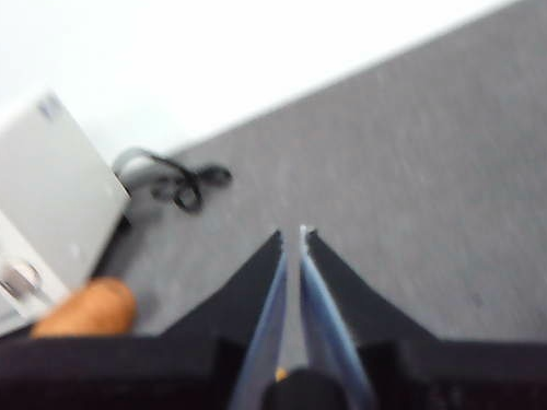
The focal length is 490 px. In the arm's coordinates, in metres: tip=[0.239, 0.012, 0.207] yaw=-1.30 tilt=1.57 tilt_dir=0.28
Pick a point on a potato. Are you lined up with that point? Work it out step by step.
Potato: at (88, 309)
Where the gripper would land if lowered straight down: below the picture
Error right in the picture ≈ -0.256 m
Error up in the picture ≈ 0.240 m
Picture right, in the arm's axes = (cos(yaw), sin(yaw)) = (cos(-1.30), sin(-1.30)) = (0.267, -0.964)
Picture up, in the arm's axes = (-sin(yaw), cos(yaw)) = (0.964, 0.267)
Move = error right × picture right + error up × picture up = -0.256 × (0.267, -0.964) + 0.240 × (0.964, 0.267) = (0.163, 0.311) m
New position = tip + move = (0.239, 0.012) + (0.163, 0.311) = (0.402, 0.323) m
Distance to move = √(0.163² + 0.311²) = 0.351 m
Lined up (within 0.02 m)? 0.351 ≥ 0.02, so no
